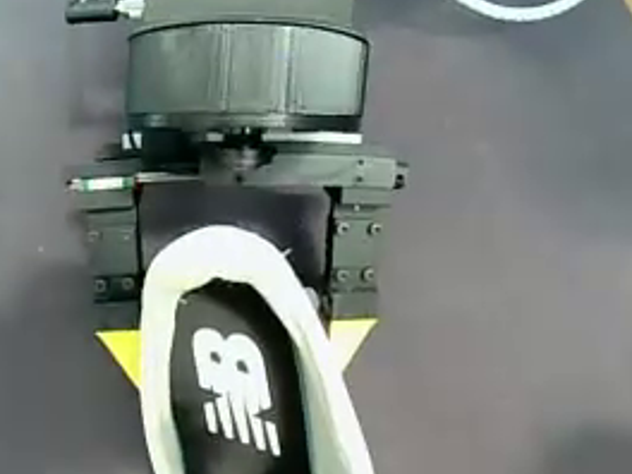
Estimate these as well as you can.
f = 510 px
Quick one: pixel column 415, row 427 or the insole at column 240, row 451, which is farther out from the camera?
pixel column 415, row 427
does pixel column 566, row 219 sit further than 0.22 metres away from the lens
Yes
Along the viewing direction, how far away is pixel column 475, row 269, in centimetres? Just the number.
28.4
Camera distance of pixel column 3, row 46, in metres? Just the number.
0.300
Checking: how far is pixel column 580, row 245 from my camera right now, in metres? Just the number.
0.300
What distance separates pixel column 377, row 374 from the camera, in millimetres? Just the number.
258
